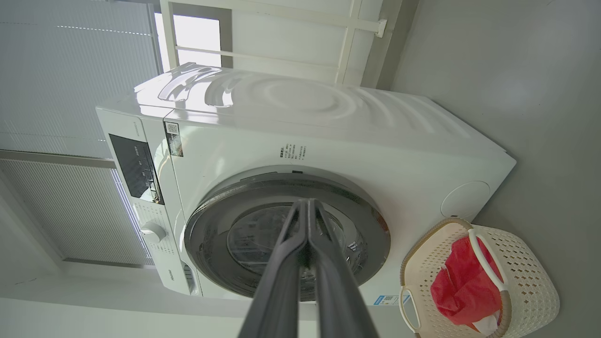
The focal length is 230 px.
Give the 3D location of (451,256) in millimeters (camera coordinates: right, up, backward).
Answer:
(318, -180, -464)

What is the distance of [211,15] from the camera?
1.10 metres

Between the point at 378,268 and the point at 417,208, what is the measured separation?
0.19 m

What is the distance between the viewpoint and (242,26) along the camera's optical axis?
1097 mm

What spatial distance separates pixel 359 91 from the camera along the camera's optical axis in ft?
2.26

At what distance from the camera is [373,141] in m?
0.41

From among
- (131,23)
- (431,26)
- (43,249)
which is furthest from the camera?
(43,249)

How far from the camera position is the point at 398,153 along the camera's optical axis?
42.2 cm

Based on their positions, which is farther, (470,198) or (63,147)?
(63,147)

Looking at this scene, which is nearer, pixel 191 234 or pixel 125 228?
pixel 191 234

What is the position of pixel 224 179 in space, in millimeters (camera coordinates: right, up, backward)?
(-147, -21, -461)

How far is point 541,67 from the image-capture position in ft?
1.34

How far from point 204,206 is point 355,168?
0.30 metres

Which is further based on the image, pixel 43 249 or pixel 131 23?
pixel 43 249

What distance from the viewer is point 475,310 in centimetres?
37.7

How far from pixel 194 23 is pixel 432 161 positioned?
1.26 m

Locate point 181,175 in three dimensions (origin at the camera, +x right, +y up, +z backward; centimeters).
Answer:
(-23.1, -1.2, -45.4)

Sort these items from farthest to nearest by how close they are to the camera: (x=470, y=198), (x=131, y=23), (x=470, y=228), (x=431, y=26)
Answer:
(x=131, y=23) → (x=431, y=26) → (x=470, y=198) → (x=470, y=228)

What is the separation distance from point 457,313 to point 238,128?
0.50 metres

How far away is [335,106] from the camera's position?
538mm

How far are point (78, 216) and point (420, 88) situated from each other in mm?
2386

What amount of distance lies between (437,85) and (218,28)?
3.387ft

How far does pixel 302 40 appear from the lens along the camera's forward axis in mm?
1120
